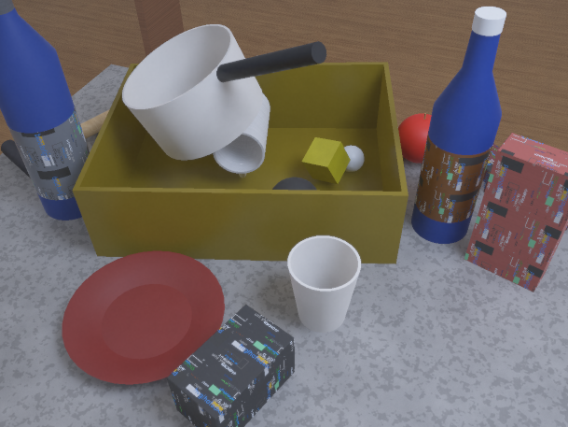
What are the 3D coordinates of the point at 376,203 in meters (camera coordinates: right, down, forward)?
(0.108, -0.012, 0.674)

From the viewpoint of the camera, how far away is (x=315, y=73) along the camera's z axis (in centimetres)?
88.9

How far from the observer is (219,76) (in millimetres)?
699

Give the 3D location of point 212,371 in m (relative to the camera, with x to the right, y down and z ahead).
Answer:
(-0.071, 0.157, 0.562)

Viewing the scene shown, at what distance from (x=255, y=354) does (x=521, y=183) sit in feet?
1.119

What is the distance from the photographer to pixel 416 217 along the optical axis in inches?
30.48

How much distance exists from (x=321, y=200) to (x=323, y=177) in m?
0.167

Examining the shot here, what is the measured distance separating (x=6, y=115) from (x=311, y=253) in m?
0.416

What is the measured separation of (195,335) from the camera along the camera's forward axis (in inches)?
26.02

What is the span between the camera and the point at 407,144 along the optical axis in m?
0.855

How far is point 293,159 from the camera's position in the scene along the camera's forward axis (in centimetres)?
90.2

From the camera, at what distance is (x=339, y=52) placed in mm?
2357

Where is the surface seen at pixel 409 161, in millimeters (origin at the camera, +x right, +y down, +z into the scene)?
(195, -81, 897)

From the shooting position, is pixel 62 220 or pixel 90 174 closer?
pixel 90 174

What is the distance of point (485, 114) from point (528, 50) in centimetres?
192.2

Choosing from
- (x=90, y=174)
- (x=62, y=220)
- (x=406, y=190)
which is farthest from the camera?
(x=62, y=220)

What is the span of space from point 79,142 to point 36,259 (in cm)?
16.9

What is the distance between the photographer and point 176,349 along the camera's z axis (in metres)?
0.651

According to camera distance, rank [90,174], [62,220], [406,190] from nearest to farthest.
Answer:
1. [406,190]
2. [90,174]
3. [62,220]

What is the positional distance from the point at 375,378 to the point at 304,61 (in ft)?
1.144

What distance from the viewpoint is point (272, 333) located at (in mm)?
593

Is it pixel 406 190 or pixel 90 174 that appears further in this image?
pixel 90 174
